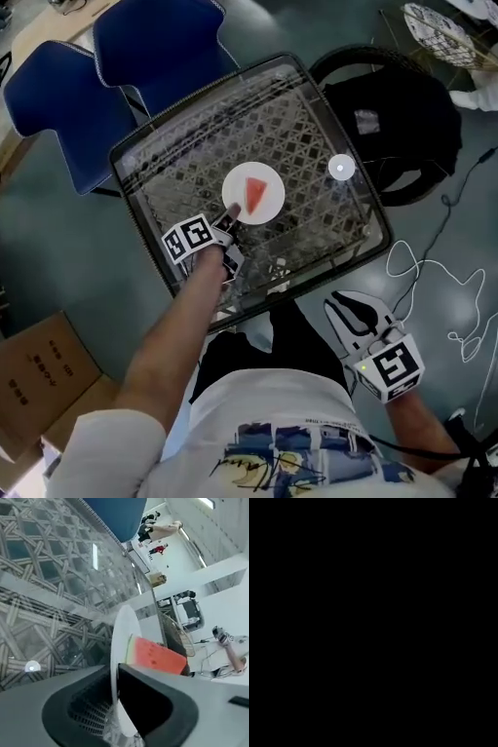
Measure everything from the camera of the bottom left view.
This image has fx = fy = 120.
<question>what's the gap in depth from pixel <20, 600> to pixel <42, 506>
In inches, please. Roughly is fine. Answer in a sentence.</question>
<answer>That's about 1 inch.</answer>
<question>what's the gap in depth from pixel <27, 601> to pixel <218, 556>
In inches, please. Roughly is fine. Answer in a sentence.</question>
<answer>That's about 132 inches.</answer>
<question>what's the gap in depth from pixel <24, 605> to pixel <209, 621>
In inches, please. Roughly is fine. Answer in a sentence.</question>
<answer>That's about 104 inches.</answer>
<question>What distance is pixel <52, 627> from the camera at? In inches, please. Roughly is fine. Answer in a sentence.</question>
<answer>It's 4 inches away.</answer>
